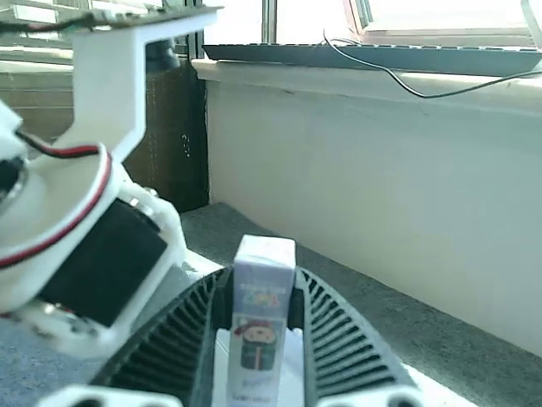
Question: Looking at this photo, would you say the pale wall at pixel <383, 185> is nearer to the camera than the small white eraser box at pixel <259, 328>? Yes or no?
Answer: No.

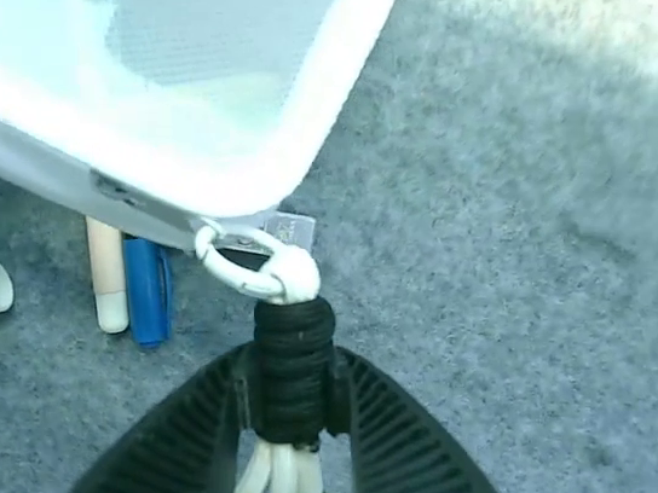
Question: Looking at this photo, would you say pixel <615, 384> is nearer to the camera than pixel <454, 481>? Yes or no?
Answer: No.

